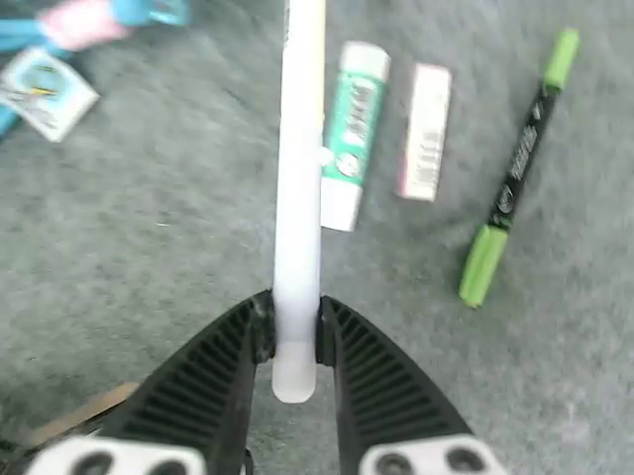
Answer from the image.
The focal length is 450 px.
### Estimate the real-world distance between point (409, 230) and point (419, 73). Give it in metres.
0.075 metres.

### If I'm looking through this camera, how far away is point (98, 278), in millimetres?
209 millimetres.

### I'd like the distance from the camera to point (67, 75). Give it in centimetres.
18.8 centimetres.

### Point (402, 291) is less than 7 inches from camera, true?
No.

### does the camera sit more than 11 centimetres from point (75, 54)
Yes.

